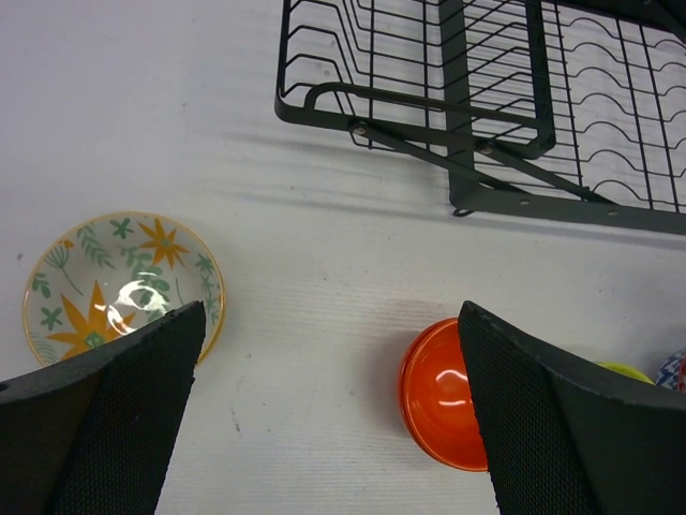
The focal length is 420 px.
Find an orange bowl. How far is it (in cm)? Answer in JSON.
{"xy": [436, 408], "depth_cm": 33.5}
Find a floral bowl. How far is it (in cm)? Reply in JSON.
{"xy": [122, 268], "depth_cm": 31.1}
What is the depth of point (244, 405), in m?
0.334
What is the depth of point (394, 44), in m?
0.441
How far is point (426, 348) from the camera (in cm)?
32.0
